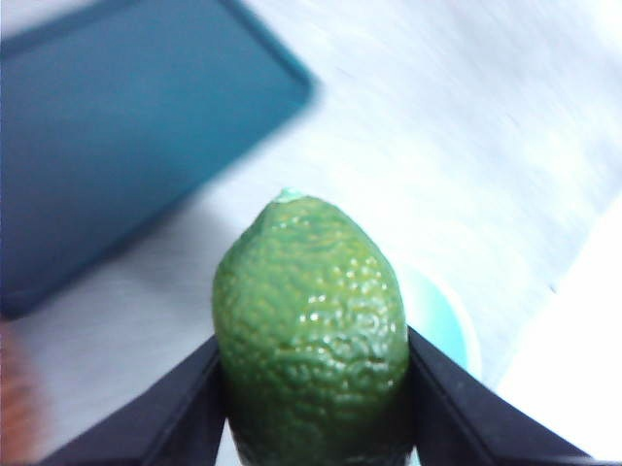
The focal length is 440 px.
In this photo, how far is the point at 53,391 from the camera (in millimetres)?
238

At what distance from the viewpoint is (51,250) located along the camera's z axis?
10.26 inches

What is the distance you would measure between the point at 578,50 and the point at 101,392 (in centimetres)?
55.2

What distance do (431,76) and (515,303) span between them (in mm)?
213

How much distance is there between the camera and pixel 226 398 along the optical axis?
0.338 feet

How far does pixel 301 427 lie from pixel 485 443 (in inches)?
1.31

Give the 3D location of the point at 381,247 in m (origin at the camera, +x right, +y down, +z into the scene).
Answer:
(0.047, 0.010, 0.329)

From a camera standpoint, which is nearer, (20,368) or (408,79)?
(20,368)

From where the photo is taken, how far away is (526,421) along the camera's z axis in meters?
0.076

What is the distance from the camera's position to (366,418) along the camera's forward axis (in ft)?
0.284

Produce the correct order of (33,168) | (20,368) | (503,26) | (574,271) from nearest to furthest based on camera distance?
(20,368), (33,168), (574,271), (503,26)

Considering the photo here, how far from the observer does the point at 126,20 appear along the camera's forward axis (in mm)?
328

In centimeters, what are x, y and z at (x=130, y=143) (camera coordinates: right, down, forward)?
(-12.6, -6.1, 29.7)

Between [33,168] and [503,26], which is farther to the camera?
[503,26]

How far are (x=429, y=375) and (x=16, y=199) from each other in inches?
10.68

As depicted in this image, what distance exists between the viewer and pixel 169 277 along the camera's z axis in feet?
0.908

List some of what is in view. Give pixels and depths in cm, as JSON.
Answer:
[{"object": "avocado", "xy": [311, 331], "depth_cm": 8.4}, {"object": "bowl", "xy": [442, 321], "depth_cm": 26.8}]

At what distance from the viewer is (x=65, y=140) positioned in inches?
11.23
